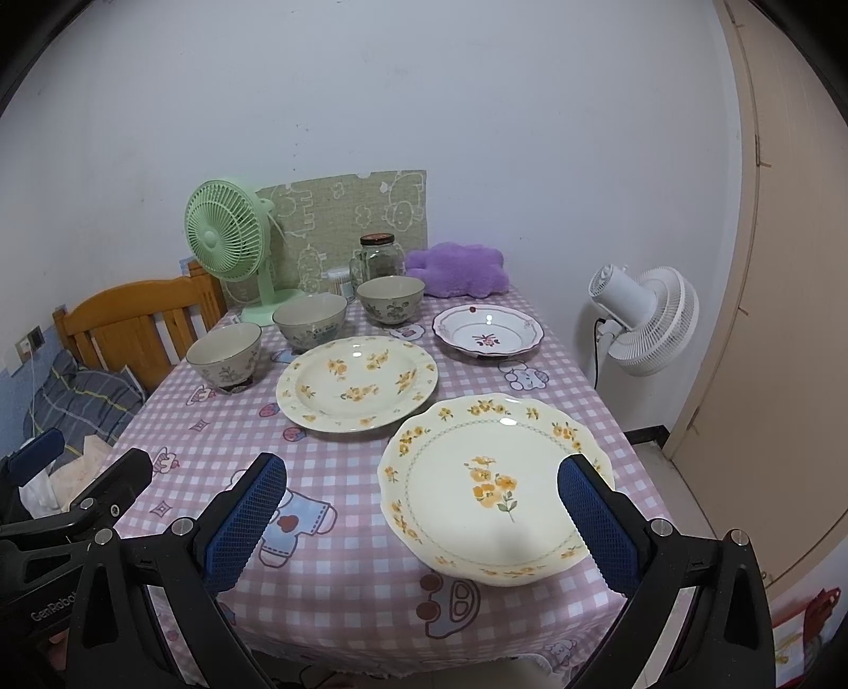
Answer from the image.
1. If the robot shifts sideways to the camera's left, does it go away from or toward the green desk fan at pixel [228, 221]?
Toward.
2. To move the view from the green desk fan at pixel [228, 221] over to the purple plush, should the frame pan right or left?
Right.
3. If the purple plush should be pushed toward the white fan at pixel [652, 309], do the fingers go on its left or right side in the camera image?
Left.
